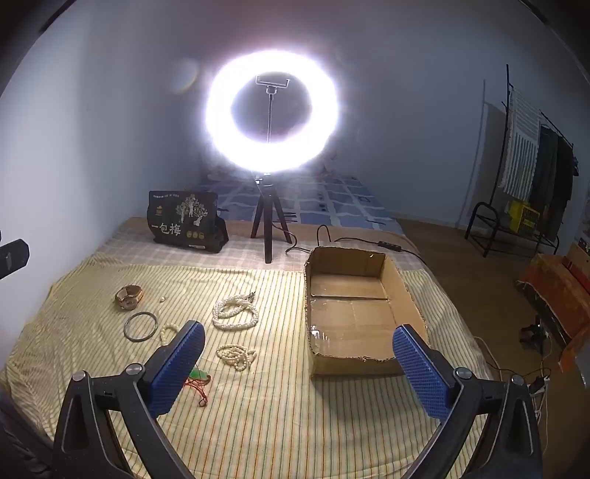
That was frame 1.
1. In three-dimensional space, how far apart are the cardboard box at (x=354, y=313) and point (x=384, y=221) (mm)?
About 583 mm.
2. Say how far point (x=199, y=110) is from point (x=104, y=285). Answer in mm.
About 1118 mm.
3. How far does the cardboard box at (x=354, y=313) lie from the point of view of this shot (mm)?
About 388 mm.
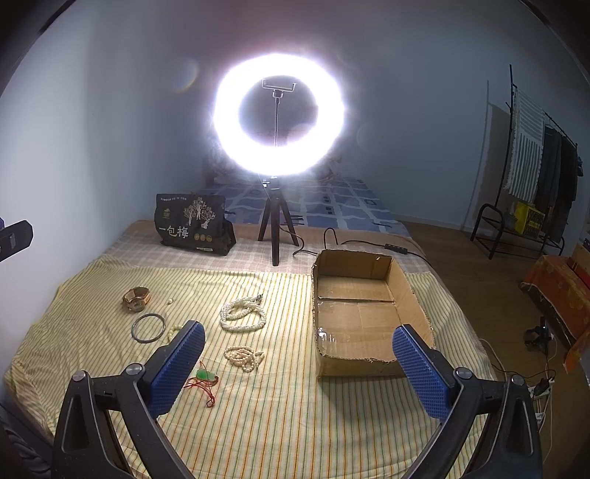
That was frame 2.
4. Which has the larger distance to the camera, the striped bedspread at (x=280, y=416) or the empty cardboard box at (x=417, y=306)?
The empty cardboard box.
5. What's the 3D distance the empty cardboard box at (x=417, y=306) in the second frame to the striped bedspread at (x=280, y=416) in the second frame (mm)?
About 268 mm.
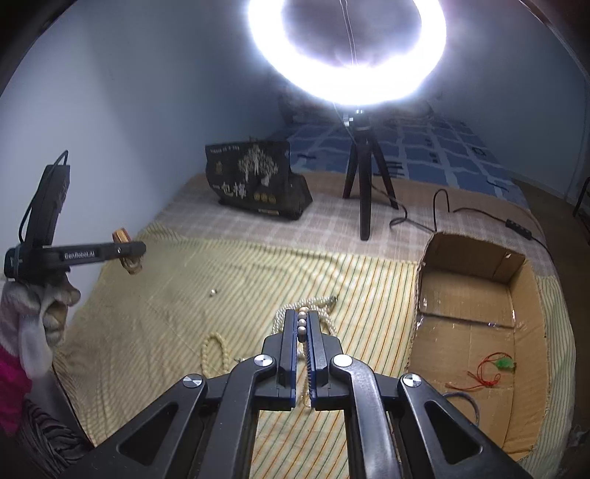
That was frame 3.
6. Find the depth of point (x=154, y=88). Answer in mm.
About 411 mm.
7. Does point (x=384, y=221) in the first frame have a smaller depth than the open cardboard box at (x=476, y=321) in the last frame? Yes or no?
No.
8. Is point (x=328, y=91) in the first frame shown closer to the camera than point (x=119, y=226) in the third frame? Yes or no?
Yes.
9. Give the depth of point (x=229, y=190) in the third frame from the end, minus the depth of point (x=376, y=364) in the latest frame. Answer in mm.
843 mm.
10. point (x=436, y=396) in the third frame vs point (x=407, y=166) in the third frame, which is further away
Point (x=407, y=166) in the third frame.
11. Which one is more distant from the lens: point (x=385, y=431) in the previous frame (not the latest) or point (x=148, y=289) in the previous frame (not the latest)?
Point (x=148, y=289) in the previous frame (not the latest).
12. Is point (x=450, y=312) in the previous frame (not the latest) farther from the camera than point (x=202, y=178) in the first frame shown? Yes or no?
No.
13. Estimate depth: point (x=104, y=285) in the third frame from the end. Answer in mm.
About 375 mm.
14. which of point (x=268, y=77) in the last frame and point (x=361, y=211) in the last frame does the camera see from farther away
Point (x=268, y=77) in the last frame.
